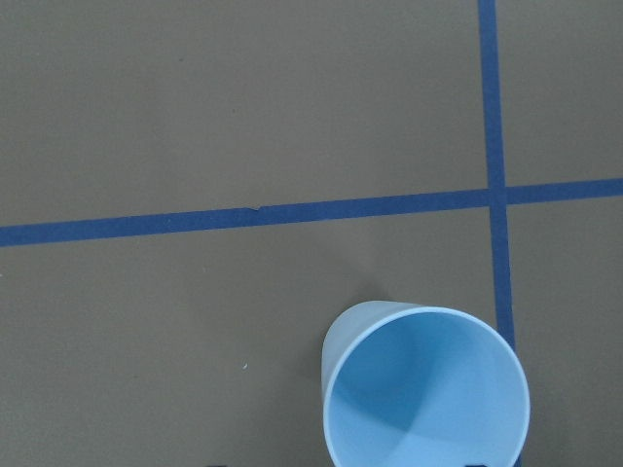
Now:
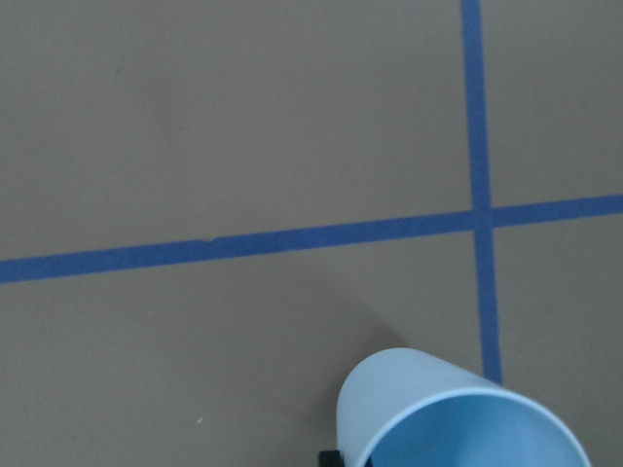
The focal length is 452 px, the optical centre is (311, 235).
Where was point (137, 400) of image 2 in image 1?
[189, 347]
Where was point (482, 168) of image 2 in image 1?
[497, 151]
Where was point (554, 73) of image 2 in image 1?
[562, 67]
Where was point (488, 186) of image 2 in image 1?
[502, 167]
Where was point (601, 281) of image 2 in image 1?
[606, 256]
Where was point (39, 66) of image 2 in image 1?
[116, 56]
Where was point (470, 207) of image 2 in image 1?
[486, 186]
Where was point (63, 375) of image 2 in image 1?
[127, 322]
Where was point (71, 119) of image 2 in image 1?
[141, 101]
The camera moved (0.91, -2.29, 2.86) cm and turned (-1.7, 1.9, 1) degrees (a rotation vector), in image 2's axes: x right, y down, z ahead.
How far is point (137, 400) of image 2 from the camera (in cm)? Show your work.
In image 1: (189, 347)
Lens distortion: small
With the camera's turn undone = (189, 347) rotated by (1.7, -1.9, -1) degrees = (176, 336)
Disparity in y = 336 − 400 = -64 px
Pixels from centre = 336 − 235 = 101 px
Depth = (focal length × move down − pixels from centre × move ahead) ÷ disparity = (452 × (-2.29) − 101 × 2.86) ÷ (-64) = (-1035.08 − 288.86) ÷ (-64) = -1323.94 ÷ (-64) = 20.7 cm
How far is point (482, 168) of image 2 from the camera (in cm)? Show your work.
In image 1: (497, 151)
Lens distortion: small
With the camera's turn undone = (497, 151) rotated by (1.7, -1.9, -1) degrees = (479, 135)
Disparity in y = 135 − 168 = -33 px
Pixels from centre = 135 − 235 = -100 px
Depth = (focal length × move down − pixels from centre × move ahead) ÷ disparity = (452 × (-2.29) − (-100) × 2.86) ÷ (-33) = (-1035.08 − (-286)) ÷ (-33) = -749.08 ÷ (-33) = 22.7 cm
